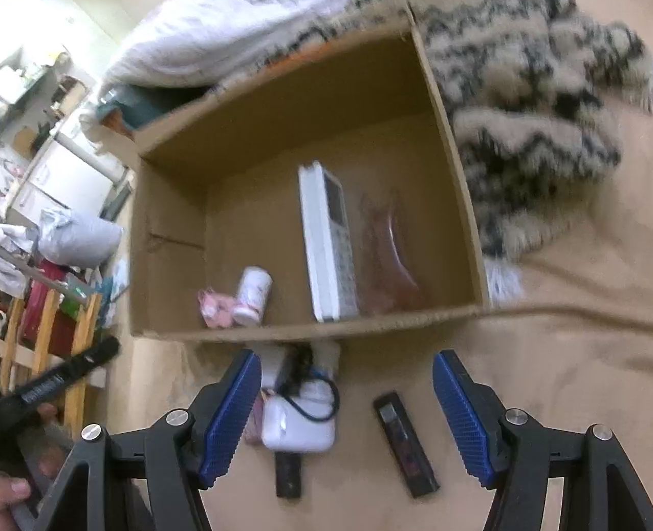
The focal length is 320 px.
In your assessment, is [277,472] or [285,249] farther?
[285,249]

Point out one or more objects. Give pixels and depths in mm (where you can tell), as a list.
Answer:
- pink charm (214,309): 311 mm
- white duvet (270,27): 465 mm
- black stick (406,442): 185 mm
- white remote (329,242): 232 mm
- white pill bottle (252,296): 277 mm
- black cable (335,400)

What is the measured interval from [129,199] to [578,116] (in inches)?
98.02

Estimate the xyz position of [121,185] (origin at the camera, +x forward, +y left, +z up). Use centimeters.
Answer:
(226.9, 180.5, 70.8)

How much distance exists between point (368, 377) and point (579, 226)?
0.21 m

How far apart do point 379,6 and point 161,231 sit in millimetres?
396

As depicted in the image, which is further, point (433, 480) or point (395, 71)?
point (395, 71)

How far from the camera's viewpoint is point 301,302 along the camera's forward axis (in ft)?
0.92

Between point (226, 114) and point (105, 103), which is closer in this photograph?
point (226, 114)

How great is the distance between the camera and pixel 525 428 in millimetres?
63

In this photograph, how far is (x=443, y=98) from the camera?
0.829 feet

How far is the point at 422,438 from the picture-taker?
0.19 meters

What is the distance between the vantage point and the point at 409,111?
0.840 feet

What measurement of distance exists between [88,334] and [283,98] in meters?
1.52

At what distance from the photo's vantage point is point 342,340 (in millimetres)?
248

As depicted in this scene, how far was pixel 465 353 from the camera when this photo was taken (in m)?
0.20

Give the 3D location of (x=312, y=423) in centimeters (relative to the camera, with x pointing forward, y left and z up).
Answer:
(21.3, 1.2, -11.6)

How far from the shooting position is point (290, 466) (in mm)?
211
